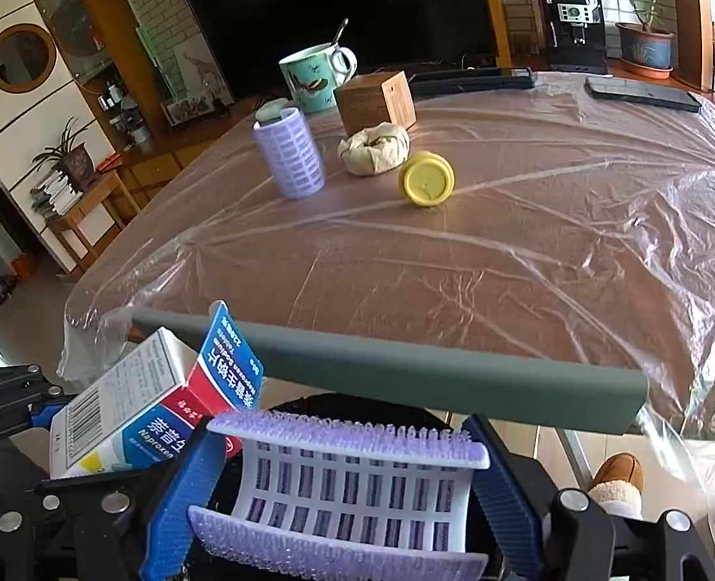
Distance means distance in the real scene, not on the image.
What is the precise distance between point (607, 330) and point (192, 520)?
0.180 meters

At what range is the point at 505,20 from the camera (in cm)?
133.6

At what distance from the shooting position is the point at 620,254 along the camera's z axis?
0.185 metres

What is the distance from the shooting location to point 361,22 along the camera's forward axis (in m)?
1.297

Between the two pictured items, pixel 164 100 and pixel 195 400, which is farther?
pixel 164 100

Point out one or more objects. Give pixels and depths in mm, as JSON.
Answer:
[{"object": "yellow cap", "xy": [427, 180], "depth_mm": 248}, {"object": "paper wad", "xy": [373, 149], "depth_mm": 301}, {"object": "purple hair roller", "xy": [345, 496], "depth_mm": 89}, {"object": "plastic-covered table", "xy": [525, 252], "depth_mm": 207}, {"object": "mug", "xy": [312, 75], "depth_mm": 451}, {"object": "wooden box", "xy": [373, 98], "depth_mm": 334}]

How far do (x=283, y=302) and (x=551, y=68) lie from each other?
4.581 feet

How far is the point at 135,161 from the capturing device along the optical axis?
2.063 m

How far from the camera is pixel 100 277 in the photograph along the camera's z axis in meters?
0.349

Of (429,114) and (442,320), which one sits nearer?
(442,320)

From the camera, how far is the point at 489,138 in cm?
31.4

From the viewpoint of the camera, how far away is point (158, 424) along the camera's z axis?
0.411ft

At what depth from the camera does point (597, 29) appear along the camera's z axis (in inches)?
36.68

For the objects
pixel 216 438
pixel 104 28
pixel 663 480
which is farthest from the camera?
pixel 104 28

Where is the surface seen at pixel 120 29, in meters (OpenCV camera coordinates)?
(-1.460, -1.698, 1.758)

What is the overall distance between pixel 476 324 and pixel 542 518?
126 millimetres

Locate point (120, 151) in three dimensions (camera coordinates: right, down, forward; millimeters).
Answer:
(-1685, -1037, 2357)

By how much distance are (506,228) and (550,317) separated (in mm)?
72
